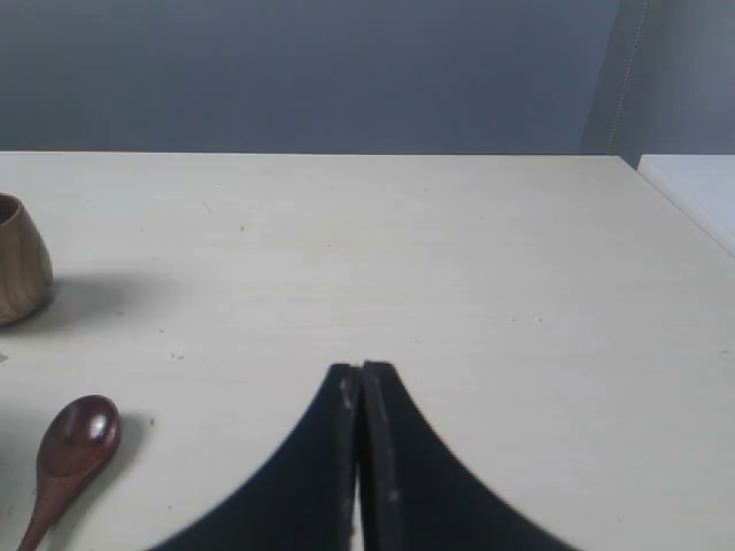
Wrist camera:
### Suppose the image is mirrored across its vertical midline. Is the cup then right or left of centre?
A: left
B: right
B

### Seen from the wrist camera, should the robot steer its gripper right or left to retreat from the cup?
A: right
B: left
A

